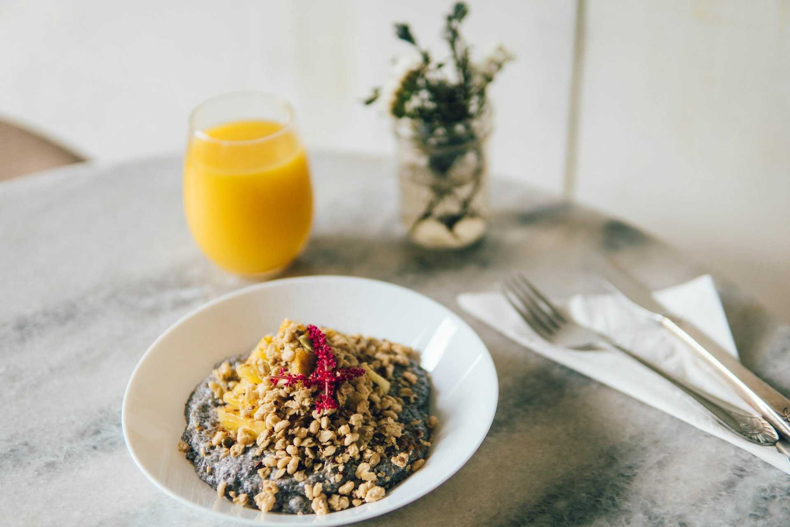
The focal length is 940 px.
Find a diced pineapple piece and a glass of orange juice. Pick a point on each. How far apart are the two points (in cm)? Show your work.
Diced pineapple piece: at (239, 421), depth: about 48.9 cm
Glass of orange juice: at (247, 183), depth: about 60.1 cm
Difference in the image plane: about 13.4 cm
Depth difference = 60.1 - 48.9 = 11.2 cm
Total distance = sqrt(difference in the image plane^2 + depth difference^2) = sqrt(13.4^2 + 11.2^2) = 17.5 cm
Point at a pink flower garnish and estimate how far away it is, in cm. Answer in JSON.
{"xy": [321, 372], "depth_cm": 48.0}
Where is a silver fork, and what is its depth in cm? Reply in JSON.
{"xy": [595, 341], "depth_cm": 56.6}
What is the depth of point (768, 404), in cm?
49.8
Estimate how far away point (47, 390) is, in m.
0.558
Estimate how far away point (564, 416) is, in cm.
52.9
